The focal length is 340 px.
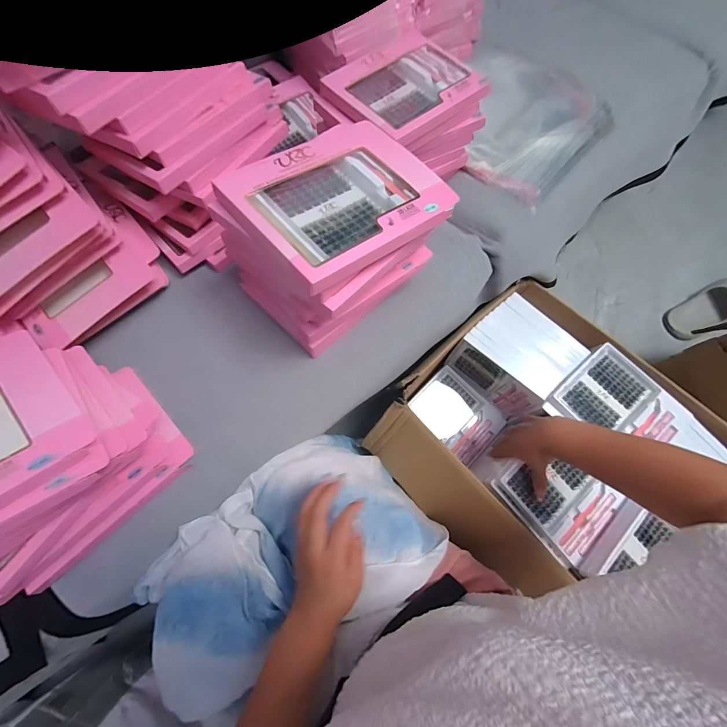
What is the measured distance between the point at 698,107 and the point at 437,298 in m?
0.904

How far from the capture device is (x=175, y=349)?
0.480m

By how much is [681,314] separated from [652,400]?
64.1 centimetres

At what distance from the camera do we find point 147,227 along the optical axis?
0.514 m

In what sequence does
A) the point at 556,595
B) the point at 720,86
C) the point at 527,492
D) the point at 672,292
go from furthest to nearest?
the point at 672,292 → the point at 720,86 → the point at 527,492 → the point at 556,595

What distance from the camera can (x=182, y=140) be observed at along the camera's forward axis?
1.312ft

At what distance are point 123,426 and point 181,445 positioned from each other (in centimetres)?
6.8

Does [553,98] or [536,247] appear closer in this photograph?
[536,247]

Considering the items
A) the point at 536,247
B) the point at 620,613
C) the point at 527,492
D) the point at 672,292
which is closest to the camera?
the point at 620,613

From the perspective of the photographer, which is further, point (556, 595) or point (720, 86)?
point (720, 86)

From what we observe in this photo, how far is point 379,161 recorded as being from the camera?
386 millimetres

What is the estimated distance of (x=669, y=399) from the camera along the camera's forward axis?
0.577m

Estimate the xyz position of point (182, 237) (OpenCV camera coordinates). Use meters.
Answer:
(-0.259, -0.181, 0.489)

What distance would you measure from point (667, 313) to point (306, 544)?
3.947ft

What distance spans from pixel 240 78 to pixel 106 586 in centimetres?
65.1

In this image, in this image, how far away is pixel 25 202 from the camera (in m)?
0.371

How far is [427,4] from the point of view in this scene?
2.047ft

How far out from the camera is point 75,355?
0.398 m

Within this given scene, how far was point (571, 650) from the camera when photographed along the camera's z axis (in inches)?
8.71

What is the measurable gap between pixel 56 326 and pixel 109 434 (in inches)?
7.20

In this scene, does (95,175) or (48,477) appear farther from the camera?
(95,175)

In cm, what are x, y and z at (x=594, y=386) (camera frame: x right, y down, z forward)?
(40.2, 4.1, 59.6)

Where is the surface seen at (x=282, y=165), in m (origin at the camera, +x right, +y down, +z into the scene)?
(-0.084, -0.206, 0.357)
